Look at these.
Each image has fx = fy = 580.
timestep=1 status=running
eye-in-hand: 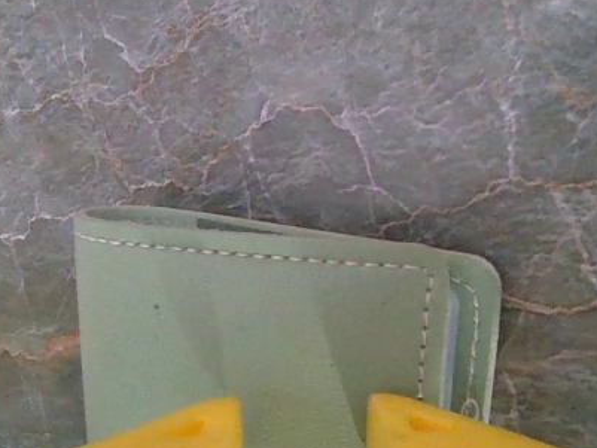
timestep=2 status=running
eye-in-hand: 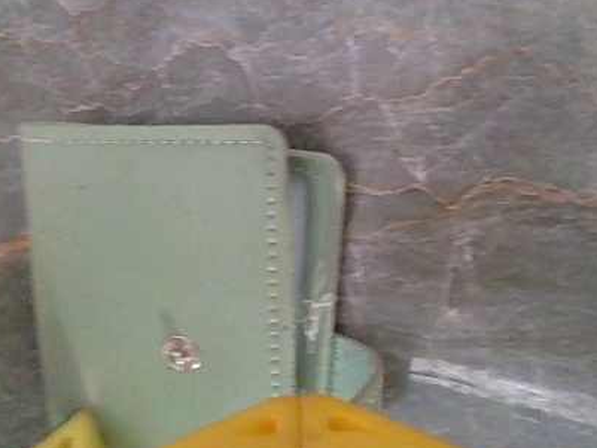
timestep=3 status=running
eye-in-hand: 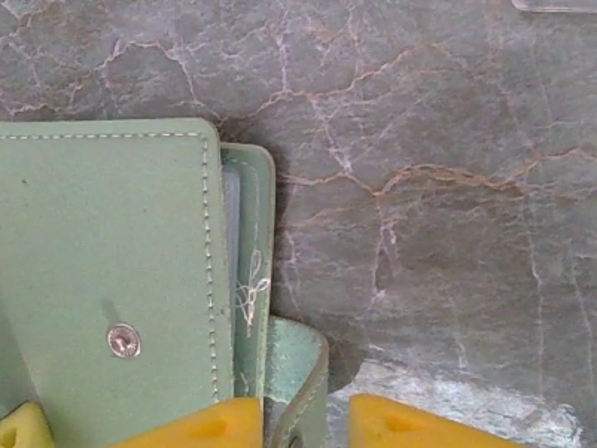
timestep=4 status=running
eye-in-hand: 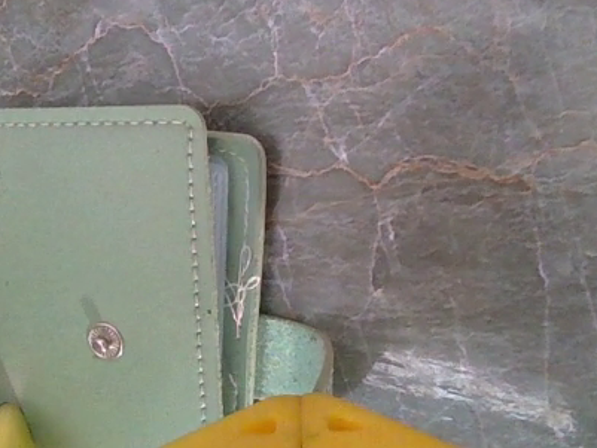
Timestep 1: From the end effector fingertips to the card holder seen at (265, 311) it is 1.8 cm.
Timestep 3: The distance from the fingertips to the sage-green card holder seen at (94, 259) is 6.7 cm.
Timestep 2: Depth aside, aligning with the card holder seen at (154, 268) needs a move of 3.3 cm left and 0.2 cm up.
